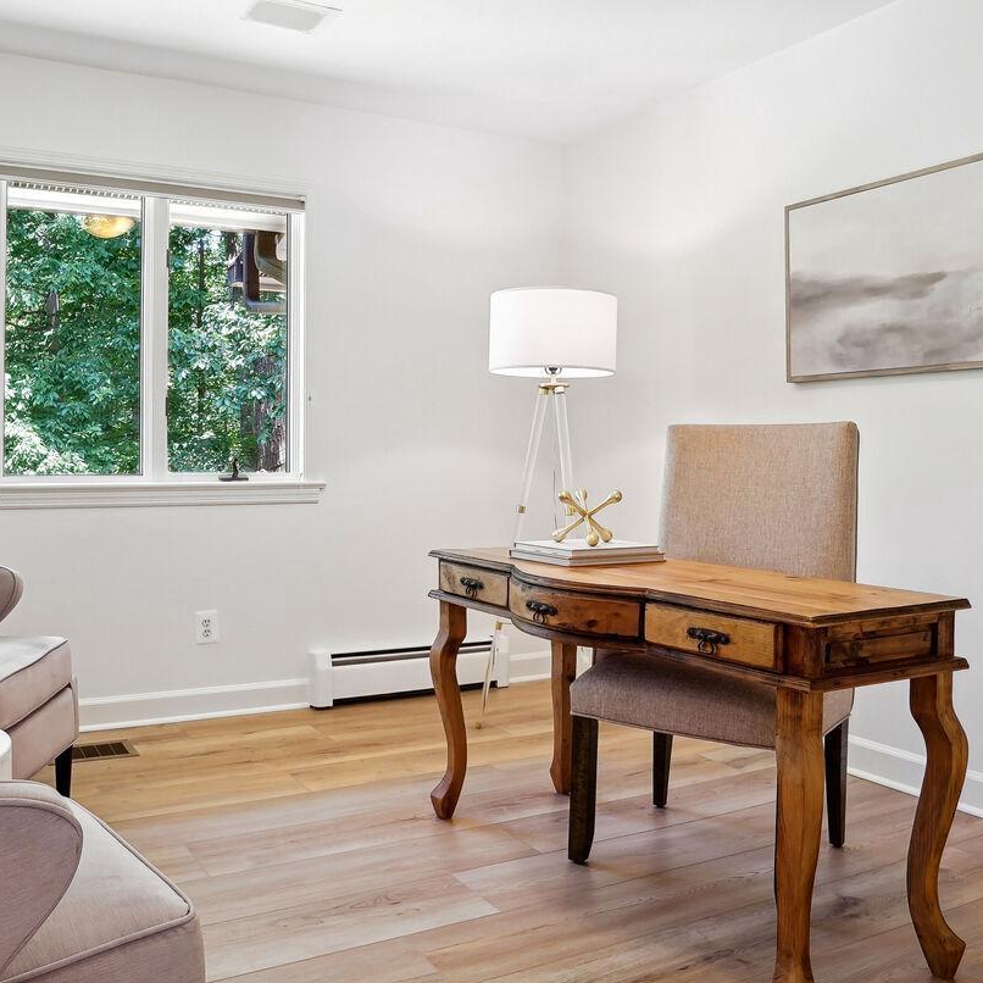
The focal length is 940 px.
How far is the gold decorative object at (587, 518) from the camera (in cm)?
258.0
